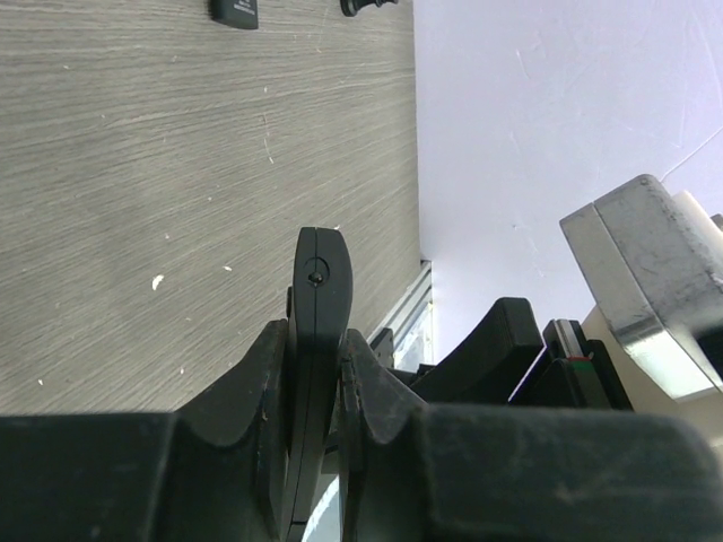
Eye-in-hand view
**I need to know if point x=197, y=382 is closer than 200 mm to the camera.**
no

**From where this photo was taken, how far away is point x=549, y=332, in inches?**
6.8 in

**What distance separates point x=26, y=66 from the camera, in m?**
0.198 m

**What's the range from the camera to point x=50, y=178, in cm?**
21.2 cm

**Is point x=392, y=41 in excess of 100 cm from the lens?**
no

